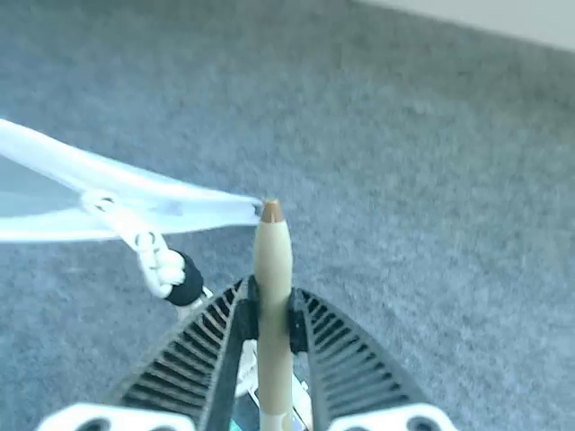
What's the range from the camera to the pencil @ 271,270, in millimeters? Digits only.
120

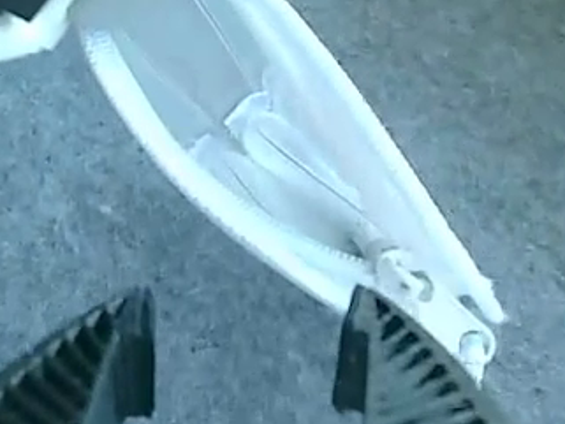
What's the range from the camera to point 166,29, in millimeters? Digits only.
166

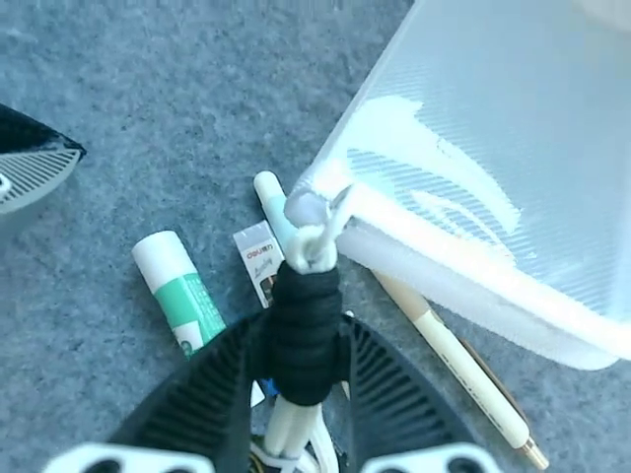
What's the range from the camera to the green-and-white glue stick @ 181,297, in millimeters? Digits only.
175

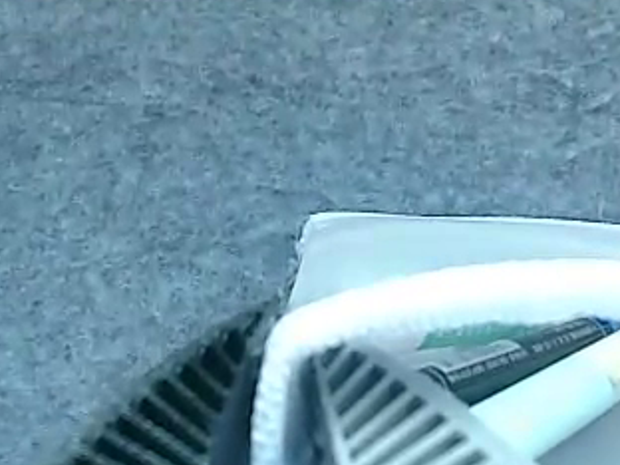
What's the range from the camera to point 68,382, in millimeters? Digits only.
305

